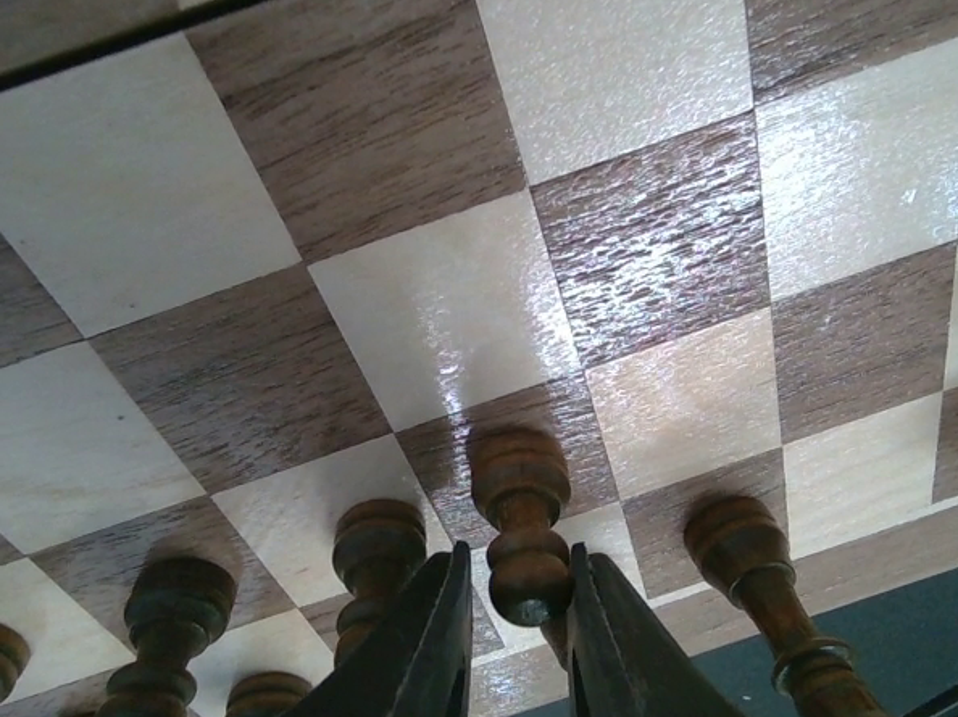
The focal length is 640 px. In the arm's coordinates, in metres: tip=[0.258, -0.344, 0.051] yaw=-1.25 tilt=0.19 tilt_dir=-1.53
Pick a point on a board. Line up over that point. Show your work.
Board: pixel (644, 248)
Where the gripper would land: (523, 584)
Gap right in the image ≈ 0.020 m
Gap up in the image ≈ 0.046 m
Image right, in the arm's axes = (cos(yaw), sin(yaw)) = (cos(-1.25), sin(-1.25)) = (0.315, -0.949)
Image up, in the arm's axes = (-sin(yaw), cos(yaw)) = (0.949, 0.315)
Move = gap right · image right + gap up · image up = 0.020 · (0.315, -0.949) + 0.046 · (0.949, 0.315) = (0.050, -0.004) m
Target = tip + move = (0.258, -0.344) + (0.050, -0.004) = (0.308, -0.348) m
Length of the move = √(0.050² + (-0.004)²) = 0.050 m
Lined up already (within 0.02 m)? 0.050 ≥ 0.02, so no
